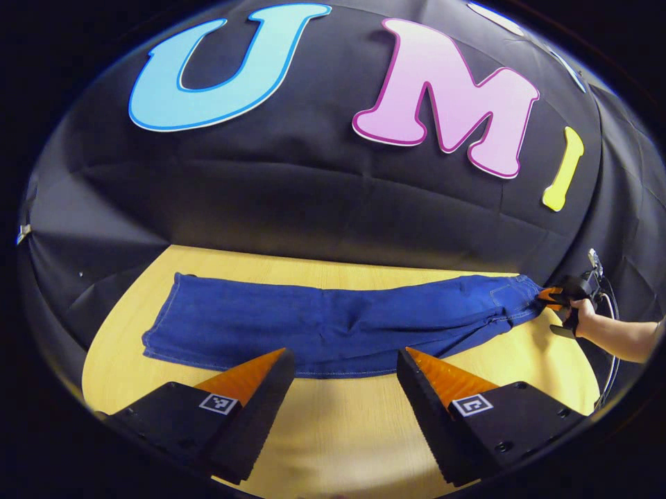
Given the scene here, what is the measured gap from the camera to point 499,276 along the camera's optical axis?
54.5 centimetres

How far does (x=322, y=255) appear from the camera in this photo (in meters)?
0.480

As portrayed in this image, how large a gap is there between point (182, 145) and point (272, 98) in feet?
0.554

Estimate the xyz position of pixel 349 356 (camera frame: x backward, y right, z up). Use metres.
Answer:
(-0.286, 0.022, -0.176)

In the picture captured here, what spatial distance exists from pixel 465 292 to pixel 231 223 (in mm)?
529

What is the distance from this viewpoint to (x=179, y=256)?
42.8 cm

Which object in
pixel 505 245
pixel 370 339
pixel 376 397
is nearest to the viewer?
pixel 376 397

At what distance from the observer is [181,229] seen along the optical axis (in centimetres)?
40.0

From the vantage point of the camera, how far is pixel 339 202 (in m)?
0.377

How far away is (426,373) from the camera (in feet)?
0.328

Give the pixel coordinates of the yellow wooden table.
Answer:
(350, 430)

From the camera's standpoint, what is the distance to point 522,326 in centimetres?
34.7

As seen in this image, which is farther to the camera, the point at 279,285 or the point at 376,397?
the point at 279,285

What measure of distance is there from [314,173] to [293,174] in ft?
0.113

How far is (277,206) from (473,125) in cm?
38.2

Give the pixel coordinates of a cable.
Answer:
[613,362]

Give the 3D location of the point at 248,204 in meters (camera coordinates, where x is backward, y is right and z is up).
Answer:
(-0.367, -0.150, 0.090)

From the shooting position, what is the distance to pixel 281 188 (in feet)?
1.141

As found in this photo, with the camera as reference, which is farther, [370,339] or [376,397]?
[370,339]
